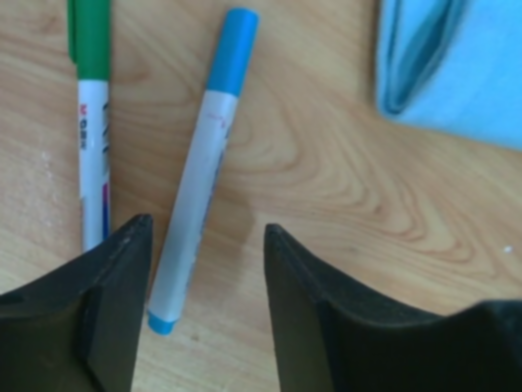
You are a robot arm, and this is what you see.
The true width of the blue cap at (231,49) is 1.2 cm.
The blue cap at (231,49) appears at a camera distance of 14.3 cm.
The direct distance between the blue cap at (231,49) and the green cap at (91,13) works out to 4.9 cm.
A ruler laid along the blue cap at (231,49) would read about 3.0 cm.
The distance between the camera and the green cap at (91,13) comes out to 13.3 cm.
